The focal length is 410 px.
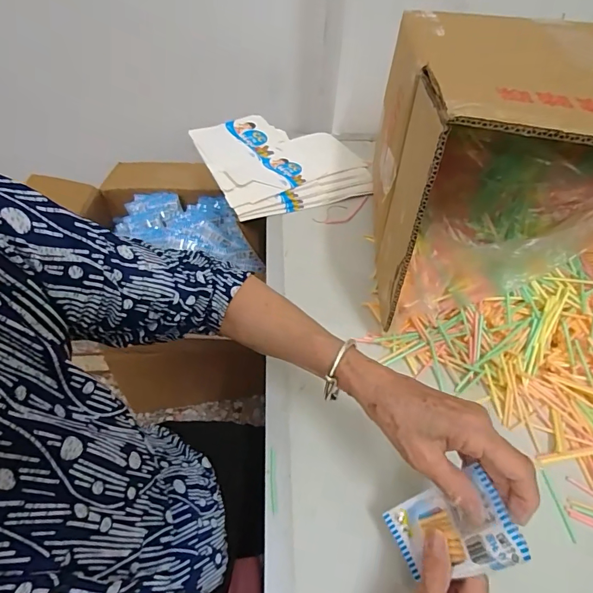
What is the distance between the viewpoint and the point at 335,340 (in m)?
0.350

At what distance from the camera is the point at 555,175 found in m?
0.516

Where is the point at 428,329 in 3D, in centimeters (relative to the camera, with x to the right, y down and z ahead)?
(16.1, 4.1, 50.5)

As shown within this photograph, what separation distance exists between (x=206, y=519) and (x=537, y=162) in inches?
22.89

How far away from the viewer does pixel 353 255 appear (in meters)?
0.642

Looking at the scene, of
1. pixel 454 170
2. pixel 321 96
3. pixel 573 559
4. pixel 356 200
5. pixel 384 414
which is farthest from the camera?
pixel 321 96

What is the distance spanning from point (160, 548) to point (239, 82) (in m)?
1.096

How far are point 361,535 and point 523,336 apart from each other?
290 millimetres

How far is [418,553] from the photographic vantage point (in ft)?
1.098

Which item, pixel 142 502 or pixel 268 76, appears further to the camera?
pixel 268 76

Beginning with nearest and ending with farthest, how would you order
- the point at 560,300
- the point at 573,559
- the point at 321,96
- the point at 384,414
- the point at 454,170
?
the point at 384,414 → the point at 573,559 → the point at 560,300 → the point at 454,170 → the point at 321,96

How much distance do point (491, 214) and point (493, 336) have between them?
15.5cm

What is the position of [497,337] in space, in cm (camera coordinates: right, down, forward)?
(23.9, 4.9, 49.1)

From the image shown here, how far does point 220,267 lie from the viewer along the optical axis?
1.299 feet

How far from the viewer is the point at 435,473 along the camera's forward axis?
0.944 ft

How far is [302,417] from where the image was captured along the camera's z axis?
0.453m

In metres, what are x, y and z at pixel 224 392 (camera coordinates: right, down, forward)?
(-0.198, 0.263, 1.126)

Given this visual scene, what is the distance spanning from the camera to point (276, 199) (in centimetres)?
68.5

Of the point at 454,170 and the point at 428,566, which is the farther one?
the point at 454,170

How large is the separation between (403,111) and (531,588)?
481 mm

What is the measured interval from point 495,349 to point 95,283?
0.429 metres

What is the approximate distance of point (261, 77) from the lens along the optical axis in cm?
109.4

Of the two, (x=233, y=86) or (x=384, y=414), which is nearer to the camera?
(x=384, y=414)
